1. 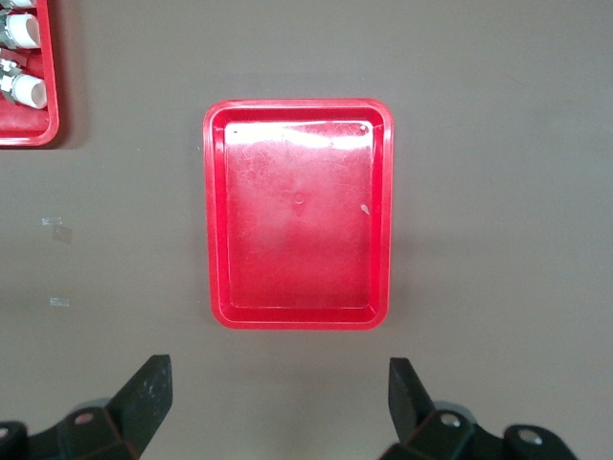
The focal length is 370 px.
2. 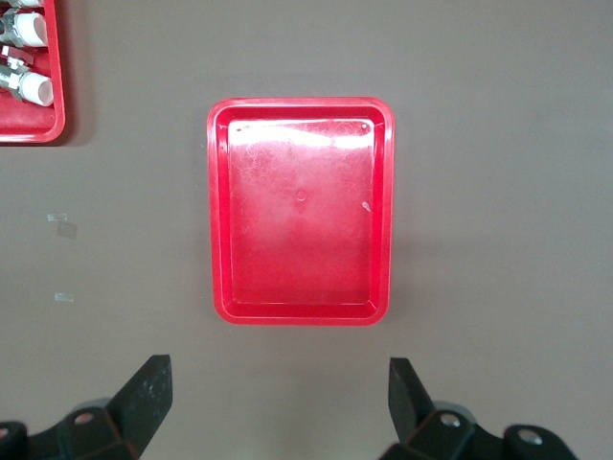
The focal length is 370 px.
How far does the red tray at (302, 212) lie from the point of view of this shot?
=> approximately 56.4 centimetres
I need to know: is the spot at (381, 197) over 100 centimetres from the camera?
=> no
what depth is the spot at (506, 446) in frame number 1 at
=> approximately 9.8 centimetres
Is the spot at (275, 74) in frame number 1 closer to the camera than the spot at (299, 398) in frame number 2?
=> yes
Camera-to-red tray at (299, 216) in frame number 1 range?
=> approximately 55.7 centimetres
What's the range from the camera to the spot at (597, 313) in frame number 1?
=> approximately 56.6 centimetres
